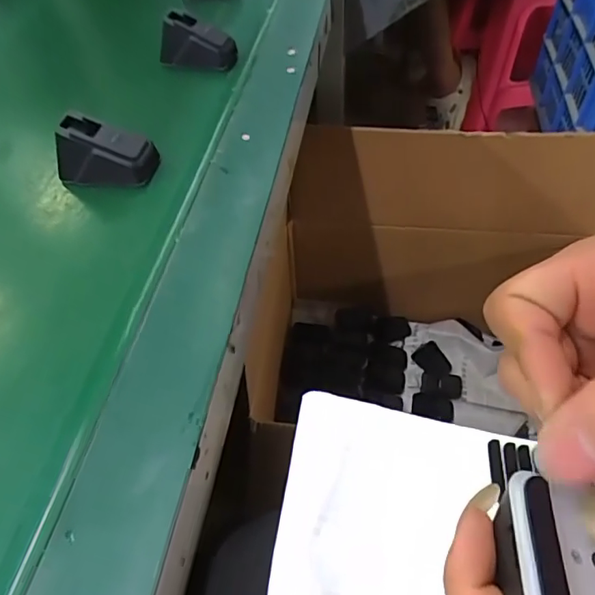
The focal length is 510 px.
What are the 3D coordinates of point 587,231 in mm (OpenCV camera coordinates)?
(444, -100, 763)

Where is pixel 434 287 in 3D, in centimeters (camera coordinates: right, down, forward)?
(23.9, -1.8, 88.2)

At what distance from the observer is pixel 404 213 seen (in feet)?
2.588

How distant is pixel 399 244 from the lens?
831 millimetres

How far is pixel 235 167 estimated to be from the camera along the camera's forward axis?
386mm

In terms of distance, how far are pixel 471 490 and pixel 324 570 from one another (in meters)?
0.096

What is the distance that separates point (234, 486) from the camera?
0.577 meters

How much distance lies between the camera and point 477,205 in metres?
0.756

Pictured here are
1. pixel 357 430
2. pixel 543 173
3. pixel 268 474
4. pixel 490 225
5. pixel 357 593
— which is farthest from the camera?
pixel 490 225

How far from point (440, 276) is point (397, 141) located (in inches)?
10.65

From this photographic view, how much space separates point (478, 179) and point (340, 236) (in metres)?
0.232

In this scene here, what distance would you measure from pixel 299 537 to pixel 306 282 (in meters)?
0.675

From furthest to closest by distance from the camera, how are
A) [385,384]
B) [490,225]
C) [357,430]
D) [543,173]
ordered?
[385,384]
[490,225]
[543,173]
[357,430]

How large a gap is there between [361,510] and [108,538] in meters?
0.121

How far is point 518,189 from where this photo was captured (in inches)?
28.44

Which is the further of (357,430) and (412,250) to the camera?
(412,250)

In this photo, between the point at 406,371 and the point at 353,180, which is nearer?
the point at 353,180

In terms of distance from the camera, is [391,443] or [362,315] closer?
[391,443]

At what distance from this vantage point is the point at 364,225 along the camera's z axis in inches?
32.12

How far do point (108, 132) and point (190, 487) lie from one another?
25.7 cm

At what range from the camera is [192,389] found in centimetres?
27.2

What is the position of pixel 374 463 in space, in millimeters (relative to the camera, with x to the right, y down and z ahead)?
(42, 91, 281)

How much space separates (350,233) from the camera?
2.713 ft
